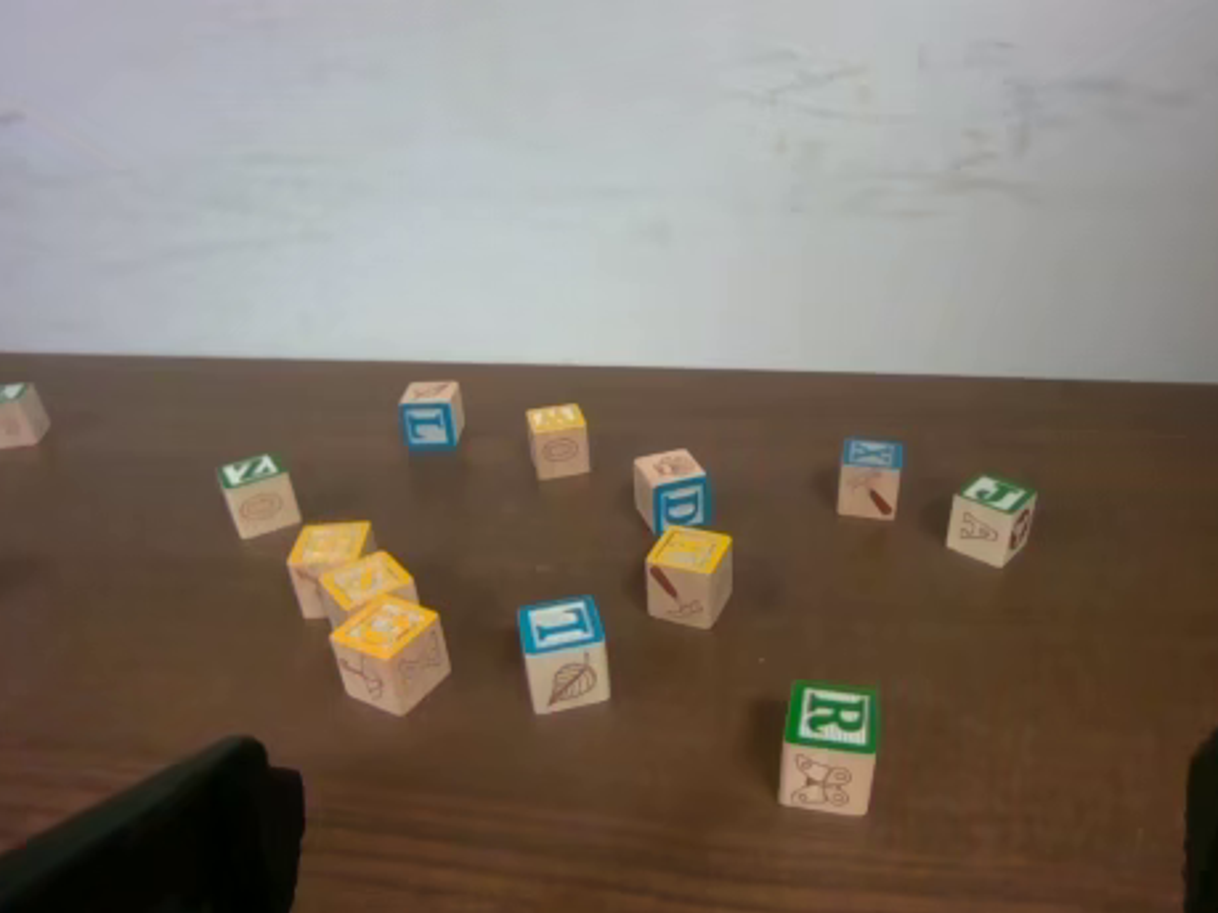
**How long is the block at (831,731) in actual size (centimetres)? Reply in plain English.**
Measured along its longest side, the block at (831,731) is about 4.2 centimeters.

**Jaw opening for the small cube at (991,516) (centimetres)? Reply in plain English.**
The real width of the small cube at (991,516) is roughly 3.6 centimeters.

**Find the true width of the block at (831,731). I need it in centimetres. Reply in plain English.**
A gripper closing on the block at (831,731) needs an opening of about 2.9 centimeters.

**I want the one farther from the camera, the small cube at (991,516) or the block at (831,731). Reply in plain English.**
Between the small cube at (991,516) and the block at (831,731), the greater distance from the camera belongs to the small cube.

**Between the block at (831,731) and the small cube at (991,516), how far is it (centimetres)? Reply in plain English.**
A string stretched from the small cube at (991,516) to the block at (831,731) would measure 16.7 centimeters.

